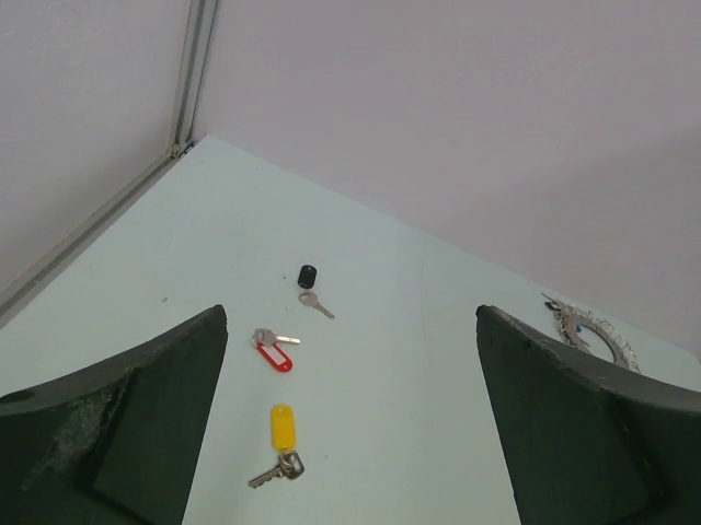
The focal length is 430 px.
point (204, 102) depth (from camera) (centimeters) = 72
closer to viewer point (325, 389) vs point (296, 22) = point (325, 389)
straight-line distance point (296, 22) to point (325, 389) (centimeters) = 52
